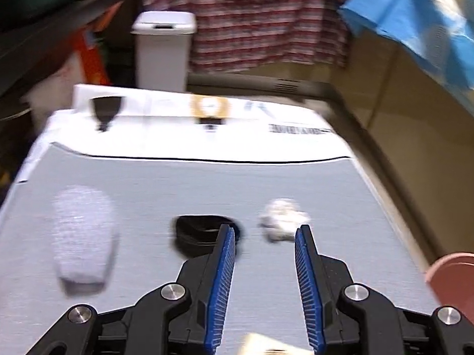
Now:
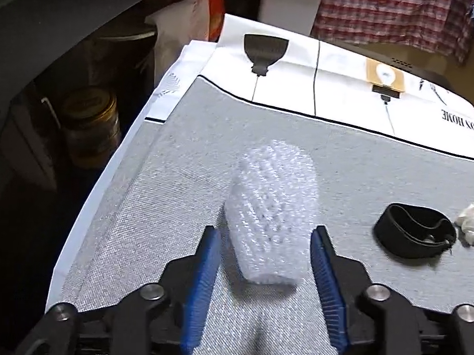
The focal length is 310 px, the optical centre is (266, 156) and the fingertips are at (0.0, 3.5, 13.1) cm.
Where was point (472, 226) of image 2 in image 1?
[269, 223]
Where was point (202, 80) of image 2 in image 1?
[53, 146]
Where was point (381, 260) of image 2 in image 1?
[177, 261]
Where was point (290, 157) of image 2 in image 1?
[81, 196]
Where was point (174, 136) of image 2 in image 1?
[31, 192]
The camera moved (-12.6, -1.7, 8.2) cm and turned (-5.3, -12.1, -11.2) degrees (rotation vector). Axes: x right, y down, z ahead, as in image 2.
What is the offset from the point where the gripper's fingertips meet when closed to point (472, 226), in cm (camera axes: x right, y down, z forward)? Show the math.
Match in image 1: (269, 223)
Lens distortion: too large to triangulate
Depth by eye ≈ 23.3 cm
Right of the camera ≈ 18.9 cm
Down from the camera ≈ 6.4 cm
Offset = (right, down, depth) − fingertips = (18.9, 6.4, 23.3) − (0.0, 3.5, 13.1) = (18.9, 2.9, 10.2) cm
Between the fingers? no
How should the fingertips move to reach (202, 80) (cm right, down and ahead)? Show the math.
Match in image 1: (53, 146)
Lens distortion: too large to triangulate
Depth by eye ≈ 29.9 cm
Right of the camera ≈ -6.4 cm
Down from the camera ≈ -7.7 cm
Offset = (right, down, depth) − fingertips = (-6.4, -7.7, 29.9) − (0.0, 3.5, 13.1) = (-6.4, -11.2, 16.8) cm
Between the fingers? no
